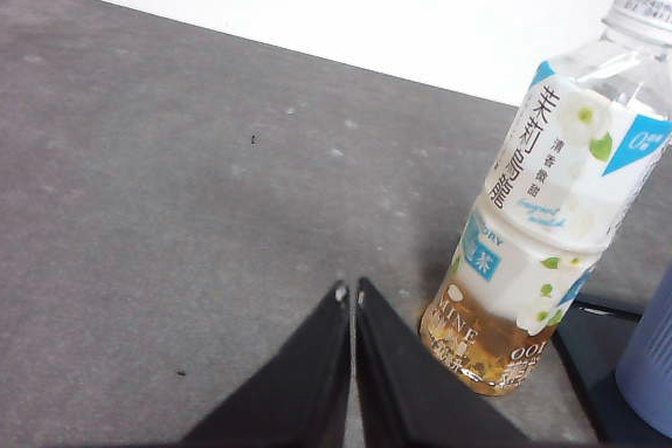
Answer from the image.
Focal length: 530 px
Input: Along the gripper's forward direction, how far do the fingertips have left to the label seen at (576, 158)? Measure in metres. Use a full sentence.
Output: In the pointing direction, the distance still to close between the jaws and the label seen at (576, 158) is 0.103 m.
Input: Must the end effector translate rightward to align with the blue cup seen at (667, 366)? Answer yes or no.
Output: Yes.
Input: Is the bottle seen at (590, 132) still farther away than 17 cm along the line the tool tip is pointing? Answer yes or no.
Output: No.
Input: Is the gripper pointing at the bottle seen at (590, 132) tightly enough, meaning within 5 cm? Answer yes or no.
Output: No.
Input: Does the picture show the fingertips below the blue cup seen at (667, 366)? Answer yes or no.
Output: No.
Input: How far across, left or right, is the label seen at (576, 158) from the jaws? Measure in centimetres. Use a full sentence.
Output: The side-to-side move that centers the gripper on the label seen at (576, 158) is 9.2 cm to the right.
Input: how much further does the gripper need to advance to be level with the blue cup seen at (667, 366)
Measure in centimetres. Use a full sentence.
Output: The axial distance from the jaws to the blue cup seen at (667, 366) is 12.2 cm.
